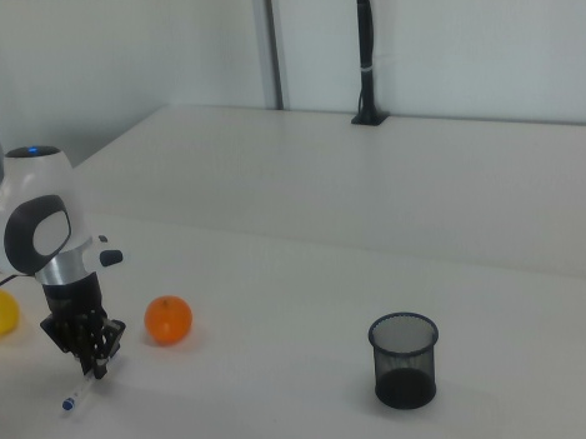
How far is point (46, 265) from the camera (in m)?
1.002
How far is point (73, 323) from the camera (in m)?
1.088
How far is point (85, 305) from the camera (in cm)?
105.0
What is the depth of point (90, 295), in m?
1.052
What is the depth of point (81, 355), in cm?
112.5
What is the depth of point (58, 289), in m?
1.030
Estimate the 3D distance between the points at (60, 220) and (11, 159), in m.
0.097
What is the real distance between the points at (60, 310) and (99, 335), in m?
0.084
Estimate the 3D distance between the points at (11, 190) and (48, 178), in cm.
5.1
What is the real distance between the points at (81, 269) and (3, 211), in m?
0.159
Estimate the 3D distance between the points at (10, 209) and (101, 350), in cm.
28.4
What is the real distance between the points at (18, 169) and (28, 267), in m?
0.123
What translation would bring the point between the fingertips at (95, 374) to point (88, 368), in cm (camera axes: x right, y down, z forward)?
-1.0, -1.0, -0.7
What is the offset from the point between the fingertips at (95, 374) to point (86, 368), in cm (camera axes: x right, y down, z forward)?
-1.1, -1.1, -1.0
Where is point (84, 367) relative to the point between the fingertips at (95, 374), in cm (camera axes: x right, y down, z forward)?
-1.3, -1.3, -1.5
